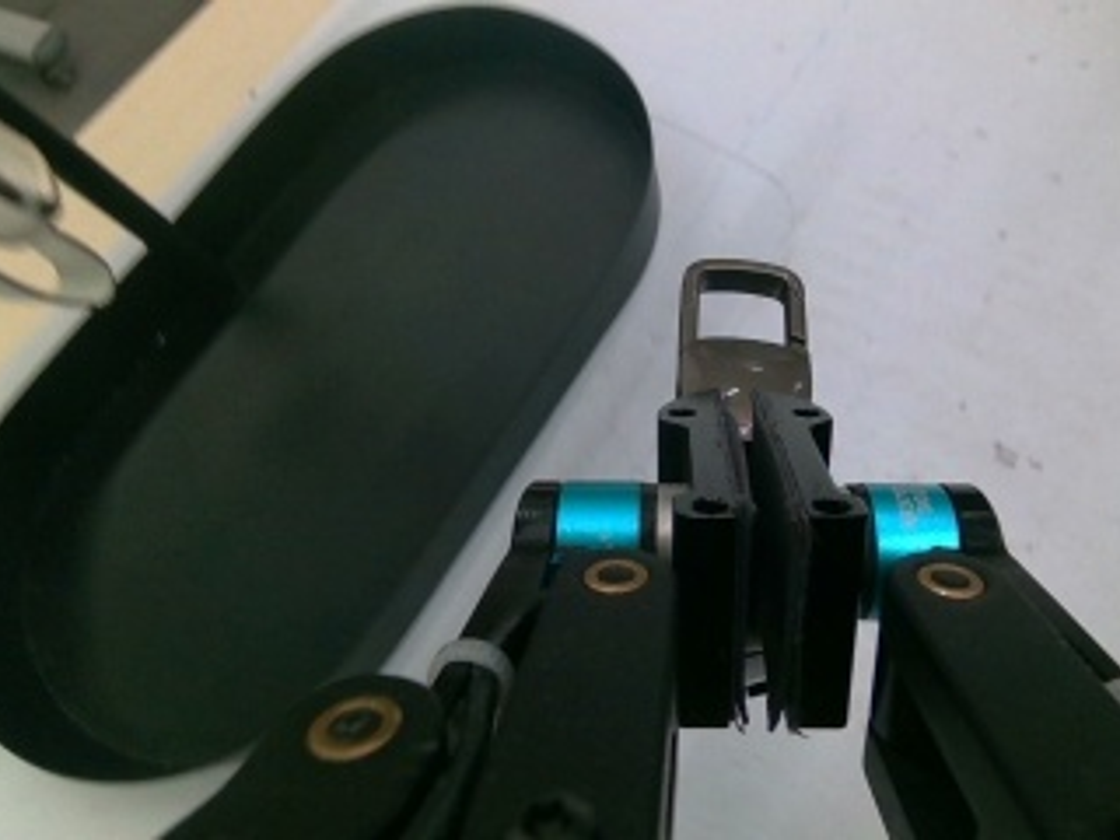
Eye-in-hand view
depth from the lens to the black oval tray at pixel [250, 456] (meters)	0.271
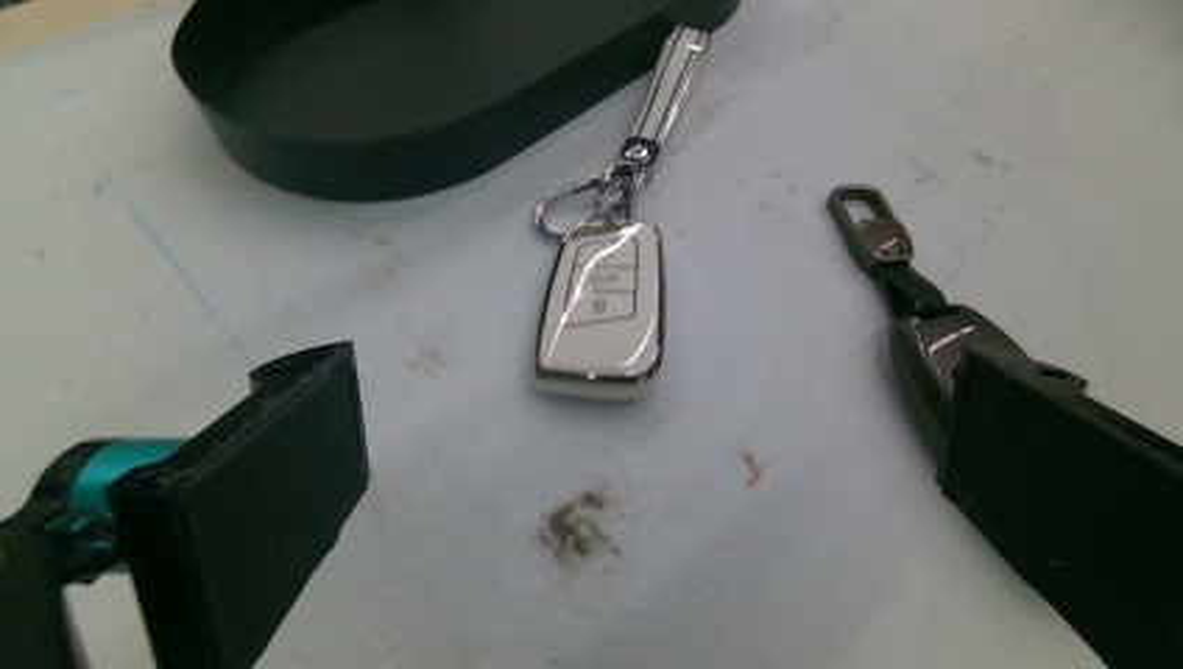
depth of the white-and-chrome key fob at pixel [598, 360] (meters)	0.182
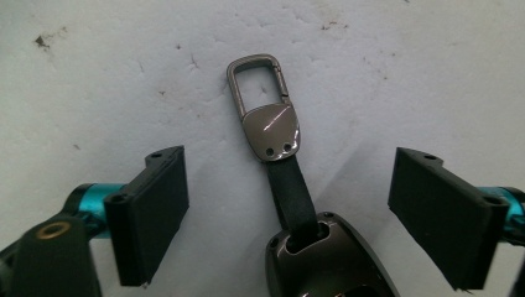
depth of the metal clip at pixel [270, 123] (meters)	0.099
